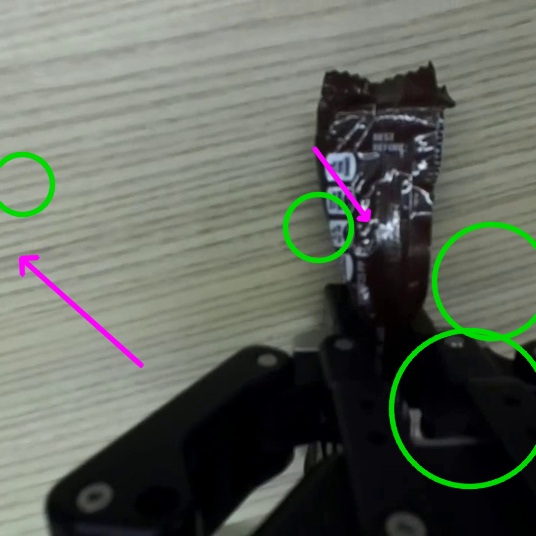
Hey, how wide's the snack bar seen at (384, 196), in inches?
1.1 inches
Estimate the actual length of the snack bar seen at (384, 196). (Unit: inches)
2.4 inches
